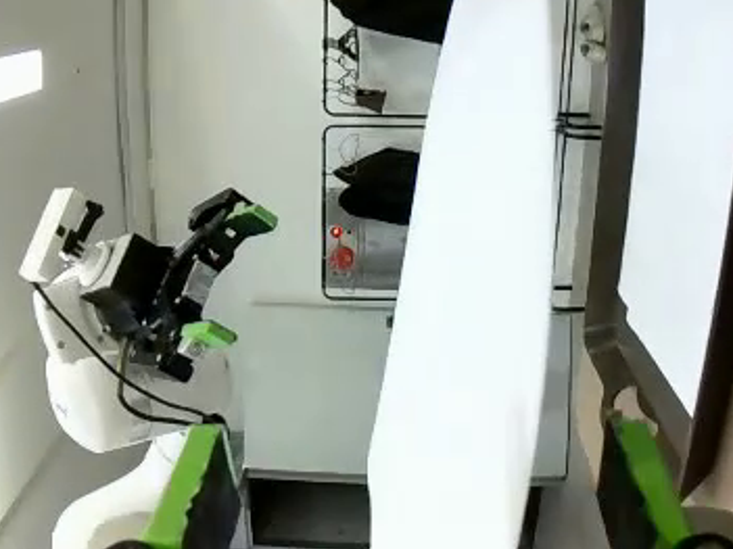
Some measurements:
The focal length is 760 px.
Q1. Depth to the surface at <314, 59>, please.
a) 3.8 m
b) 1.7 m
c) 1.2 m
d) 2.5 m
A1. a) 3.8 m

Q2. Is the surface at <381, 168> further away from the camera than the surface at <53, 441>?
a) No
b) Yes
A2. b) Yes

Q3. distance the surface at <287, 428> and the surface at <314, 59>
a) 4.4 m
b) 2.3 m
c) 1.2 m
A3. b) 2.3 m

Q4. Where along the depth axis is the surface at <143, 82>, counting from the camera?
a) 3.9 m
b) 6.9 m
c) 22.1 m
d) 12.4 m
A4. a) 3.9 m

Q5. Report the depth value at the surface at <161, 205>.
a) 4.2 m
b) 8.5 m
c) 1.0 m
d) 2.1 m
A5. a) 4.2 m

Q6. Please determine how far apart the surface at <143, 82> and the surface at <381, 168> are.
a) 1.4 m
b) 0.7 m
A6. a) 1.4 m

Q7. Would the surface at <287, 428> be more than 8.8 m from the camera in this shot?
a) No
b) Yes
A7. a) No

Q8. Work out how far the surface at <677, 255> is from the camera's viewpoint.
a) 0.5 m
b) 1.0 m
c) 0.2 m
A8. a) 0.5 m

